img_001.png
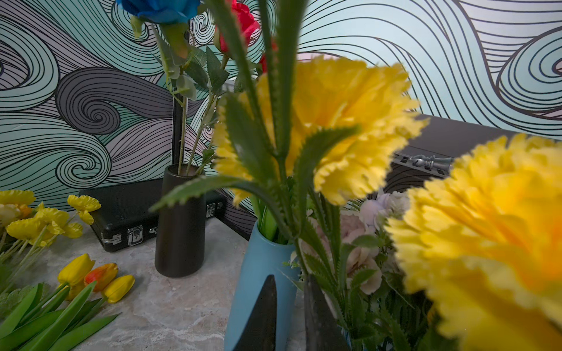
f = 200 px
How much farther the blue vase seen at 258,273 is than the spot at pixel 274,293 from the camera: 17 centimetres.
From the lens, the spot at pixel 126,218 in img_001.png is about 45 centimetres away.
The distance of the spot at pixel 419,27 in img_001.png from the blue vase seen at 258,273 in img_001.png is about 45 centimetres.
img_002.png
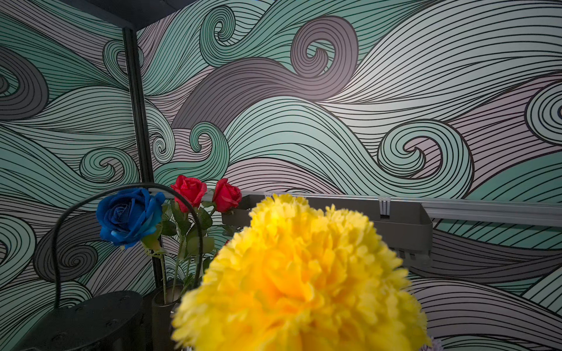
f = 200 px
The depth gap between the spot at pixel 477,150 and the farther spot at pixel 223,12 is 19 centimetres.
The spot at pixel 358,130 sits 45 centimetres from the camera.
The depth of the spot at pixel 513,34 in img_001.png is 28 centimetres.
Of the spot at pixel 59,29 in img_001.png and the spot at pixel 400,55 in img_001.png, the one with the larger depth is the spot at pixel 59,29 in img_001.png.
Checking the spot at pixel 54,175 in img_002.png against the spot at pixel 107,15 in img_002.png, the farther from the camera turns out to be the spot at pixel 107,15 in img_002.png.
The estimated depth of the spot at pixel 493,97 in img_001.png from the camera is 31 centimetres.
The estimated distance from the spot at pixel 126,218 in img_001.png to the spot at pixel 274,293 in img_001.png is 52 centimetres.
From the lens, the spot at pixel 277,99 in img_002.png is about 52 centimetres away.
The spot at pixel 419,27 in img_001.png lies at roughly 34 centimetres from the camera.
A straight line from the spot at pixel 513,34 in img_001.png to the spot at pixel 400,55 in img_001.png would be 14 centimetres long.
